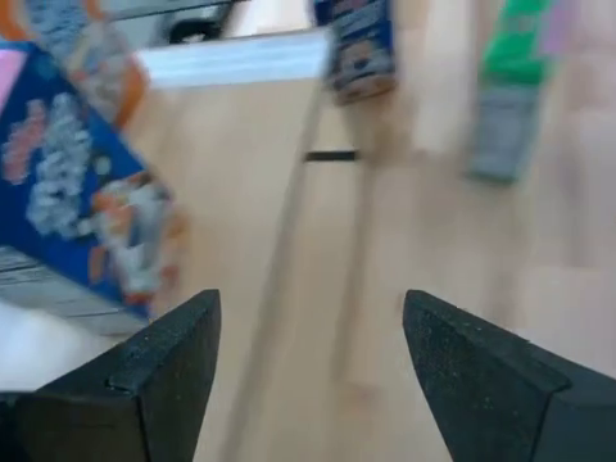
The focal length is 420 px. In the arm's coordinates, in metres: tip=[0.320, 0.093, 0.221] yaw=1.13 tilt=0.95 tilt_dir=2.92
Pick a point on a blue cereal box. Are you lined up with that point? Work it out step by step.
Blue cereal box: pixel (17, 199)
Spot straight below the gripper: (384, 429)
Offset right in the image ≈ -0.090 m
Offset up in the image ≈ 0.037 m
Image right, in the arm's axes = (cos(yaw), sin(yaw)) = (cos(1.13), sin(1.13)) = (0.427, 0.904)
Image up, in the arm's axes = (-sin(yaw), cos(yaw)) = (-0.904, 0.427)
Move = offset right × image right + offset up × image up = -0.090 × (0.427, 0.904) + 0.037 × (-0.904, 0.427) = (-0.072, -0.066) m
Goal = tip + move = (0.320, 0.093) + (-0.072, -0.066) = (0.248, 0.027) m
Length of the move = √((-0.072)² + (-0.066)²) = 0.098 m
Lined up (within 0.02 m)? 0.098 ≥ 0.02, so no
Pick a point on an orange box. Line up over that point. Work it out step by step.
Orange box: pixel (62, 25)
Spot straight below the gripper: (384, 429)
Offset right in the image ≈ -0.143 m
Offset up in the image ≈ 0.195 m
Image right, in the arm's axes = (cos(yaw), sin(yaw)) = (cos(1.13), sin(1.13)) = (0.427, 0.904)
Image up, in the arm's axes = (-sin(yaw), cos(yaw)) = (-0.904, 0.427)
Move = offset right × image right + offset up × image up = -0.143 × (0.427, 0.904) + 0.195 × (-0.904, 0.427) = (-0.237, -0.046) m
Goal = tip + move = (0.320, 0.093) + (-0.237, -0.046) = (0.083, 0.047) m
Length of the move = √((-0.237)² + (-0.046)²) = 0.241 m
Lined up before the move (within 0.02 m)? 0.241 ≥ 0.02, so no
